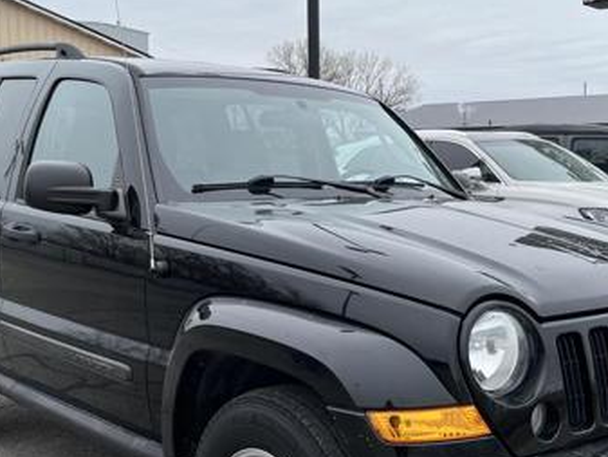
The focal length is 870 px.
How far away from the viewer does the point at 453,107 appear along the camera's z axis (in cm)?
6684

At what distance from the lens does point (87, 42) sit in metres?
27.4

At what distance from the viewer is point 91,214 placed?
350 cm

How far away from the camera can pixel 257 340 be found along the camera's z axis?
257 centimetres

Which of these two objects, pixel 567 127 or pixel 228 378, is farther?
pixel 567 127

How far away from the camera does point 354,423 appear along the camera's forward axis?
2.28m

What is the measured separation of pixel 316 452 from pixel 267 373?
0.45 metres

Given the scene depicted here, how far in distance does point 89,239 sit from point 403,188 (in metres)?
1.35

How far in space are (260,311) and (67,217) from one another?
4.32 ft

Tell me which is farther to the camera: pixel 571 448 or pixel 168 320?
pixel 168 320

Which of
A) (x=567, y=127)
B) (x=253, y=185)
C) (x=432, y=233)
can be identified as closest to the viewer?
(x=432, y=233)

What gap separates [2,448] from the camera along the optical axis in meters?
4.76

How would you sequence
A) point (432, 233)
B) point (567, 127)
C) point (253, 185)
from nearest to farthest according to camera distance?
point (432, 233) → point (253, 185) → point (567, 127)

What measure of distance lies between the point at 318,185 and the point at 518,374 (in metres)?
1.43

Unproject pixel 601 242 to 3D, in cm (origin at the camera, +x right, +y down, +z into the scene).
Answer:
(109, 5, 308)

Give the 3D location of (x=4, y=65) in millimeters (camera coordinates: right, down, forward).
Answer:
(-1515, -825, 4628)

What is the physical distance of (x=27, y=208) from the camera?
3945mm

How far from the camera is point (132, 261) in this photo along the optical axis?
10.6 feet

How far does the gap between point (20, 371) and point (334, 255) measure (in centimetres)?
208

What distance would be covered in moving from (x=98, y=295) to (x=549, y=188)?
5626 millimetres

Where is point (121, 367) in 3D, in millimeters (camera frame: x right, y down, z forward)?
(-671, 518, 3298)

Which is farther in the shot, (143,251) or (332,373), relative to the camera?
(143,251)

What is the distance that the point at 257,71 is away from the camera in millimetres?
4153
